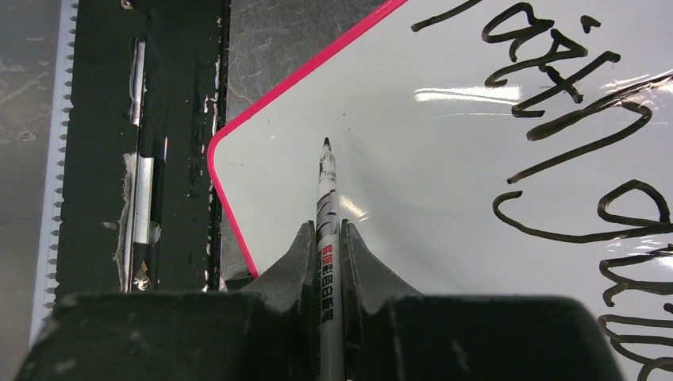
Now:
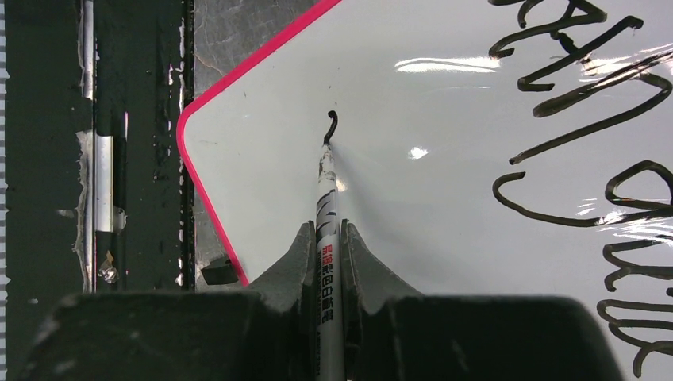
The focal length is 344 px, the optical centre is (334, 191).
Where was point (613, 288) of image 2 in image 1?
[612, 303]
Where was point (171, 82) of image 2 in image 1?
[206, 111]
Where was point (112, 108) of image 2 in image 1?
[154, 133]
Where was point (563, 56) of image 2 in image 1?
[551, 86]
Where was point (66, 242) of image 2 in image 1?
[108, 251]
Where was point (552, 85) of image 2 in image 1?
[543, 111]
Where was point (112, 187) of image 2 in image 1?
[150, 203]
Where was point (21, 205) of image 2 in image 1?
[72, 217]
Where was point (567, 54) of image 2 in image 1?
[554, 84]
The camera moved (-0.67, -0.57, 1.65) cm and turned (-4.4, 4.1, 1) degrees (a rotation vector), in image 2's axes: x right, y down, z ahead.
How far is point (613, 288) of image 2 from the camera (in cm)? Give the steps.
Same point in image 1: (612, 303)
Lens distortion: small
Corrected for the turn = (612, 303) rotated by (4.4, -4.1, -1) degrees = (570, 265)
Parallax in x = 570 − 613 = -43 px
Pixels from centre = 570 − 334 = 236 px
Depth = (focal length × move right − pixels from centre × move ahead) / parallax = (344 × (-0.67) − 236 × 1.65) / (-43) = (-230.48 − 389.4) / (-43) = -619.88 / (-43) = 14.4 cm
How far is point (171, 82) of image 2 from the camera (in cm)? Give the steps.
Same point in image 1: (206, 111)
Lens distortion: small
Corrected for the turn = (206, 111) rotated by (4.4, -4.1, -1) degrees = (172, 82)
Parallax in x = 172 − 171 = 1 px, too small to triangulate
Depth by eye ≈ 25.8 cm
